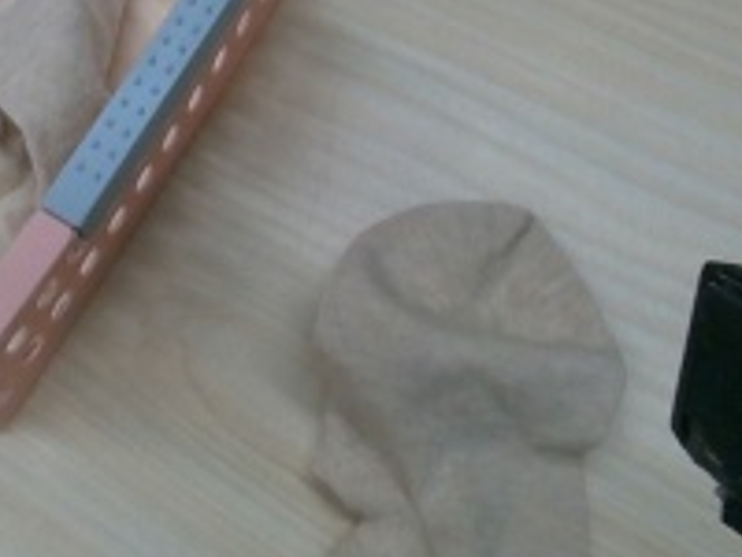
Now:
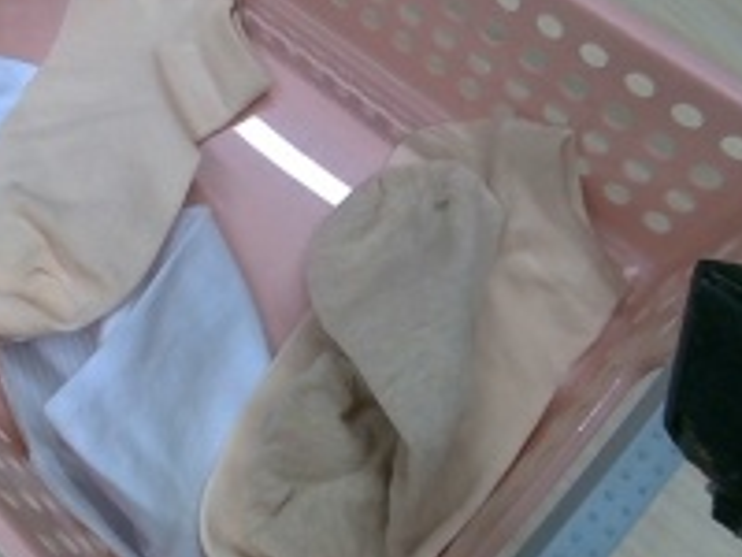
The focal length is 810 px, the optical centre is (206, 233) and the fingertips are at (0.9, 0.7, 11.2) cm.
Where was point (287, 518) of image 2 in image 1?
out of view
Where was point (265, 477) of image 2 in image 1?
out of view
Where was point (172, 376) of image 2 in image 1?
out of view
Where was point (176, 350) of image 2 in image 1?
out of view
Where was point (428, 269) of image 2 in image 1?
out of view
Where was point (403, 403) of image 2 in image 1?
[14, 94]
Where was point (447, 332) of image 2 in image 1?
[56, 27]
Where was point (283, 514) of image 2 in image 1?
out of view
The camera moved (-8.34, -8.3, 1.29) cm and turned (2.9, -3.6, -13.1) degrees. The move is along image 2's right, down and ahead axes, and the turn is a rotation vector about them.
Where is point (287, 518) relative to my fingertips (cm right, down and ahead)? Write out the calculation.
In image 1: out of view, so can't triangulate
Estimated depth ≈ 23.4 cm
Right of the camera = (x - centre x) × depth / focal length = (287 - 206) × 23.4 / 810 = 2.3 cm
Down from the camera = (y - centre y) × depth / focal length = (518 - 233) × 23.4 / 810 = 8.2 cm
Offset = (right, down, depth) - fingertips = (2.3, 8.2, 23.4) - (0.9, 0.7, 11.2) = (1.4, 7.5, 12.2) cm
Between the fingers? no
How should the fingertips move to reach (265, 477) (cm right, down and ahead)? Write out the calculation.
In image 1: out of view, so can't triangulate
Estimated depth ≈ 23.8 cm
Right of the camera = (x - centre x) × depth / focal length = (265 - 206) × 23.8 / 810 = 1.7 cm
Down from the camera = (y - centre y) × depth / focal length = (477 - 233) × 23.8 / 810 = 7.2 cm
Offset = (right, down, depth) - fingertips = (1.7, 7.2, 23.8) - (0.9, 0.7, 11.2) = (0.8, 6.5, 12.6) cm
Between the fingers? no
